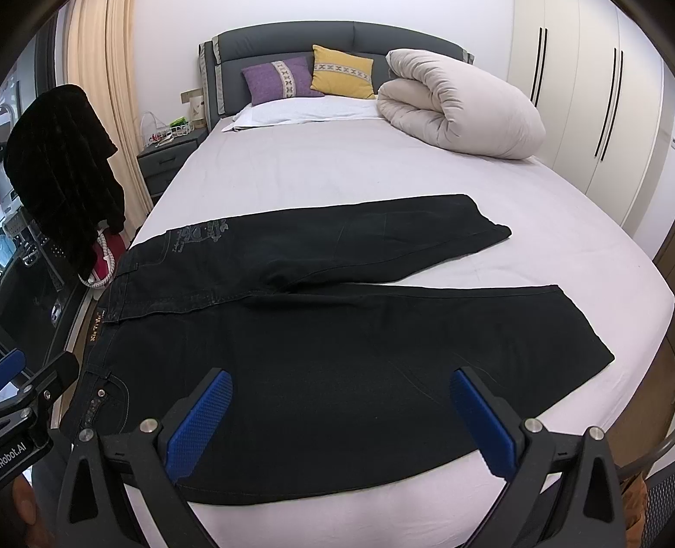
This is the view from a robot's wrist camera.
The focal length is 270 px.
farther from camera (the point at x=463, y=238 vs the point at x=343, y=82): the point at x=343, y=82
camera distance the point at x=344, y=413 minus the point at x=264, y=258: -16.3 cm
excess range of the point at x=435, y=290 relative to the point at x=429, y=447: 15.1 cm
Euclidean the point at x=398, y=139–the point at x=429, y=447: 105.9 cm
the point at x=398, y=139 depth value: 97.4 cm
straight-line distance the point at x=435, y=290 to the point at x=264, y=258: 25.1 cm
